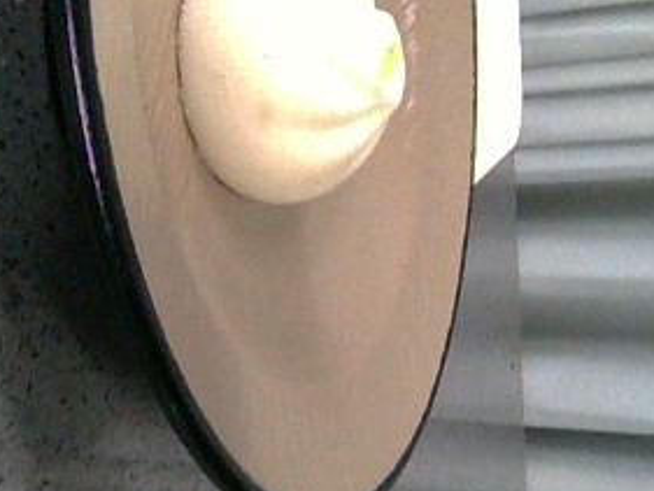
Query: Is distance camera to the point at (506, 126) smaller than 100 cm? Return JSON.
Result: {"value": true}
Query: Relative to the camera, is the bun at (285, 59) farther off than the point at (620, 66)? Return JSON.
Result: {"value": false}
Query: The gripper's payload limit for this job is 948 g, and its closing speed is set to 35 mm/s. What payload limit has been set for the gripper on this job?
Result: The gripper's payload limit is 948 g.
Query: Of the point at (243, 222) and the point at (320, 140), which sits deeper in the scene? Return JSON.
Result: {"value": "point at (243, 222)"}
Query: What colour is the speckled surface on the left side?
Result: The speckled surface is dark grey to black.
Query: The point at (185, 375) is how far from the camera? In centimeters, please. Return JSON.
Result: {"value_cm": 13.6}
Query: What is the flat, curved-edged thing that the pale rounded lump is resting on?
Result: A plate or tray
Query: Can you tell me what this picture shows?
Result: A pale, rounded, bun-like object sits on a brownish oval dish with a dark rim, with a dark speckled surface on the left and grey ridged material on the right.
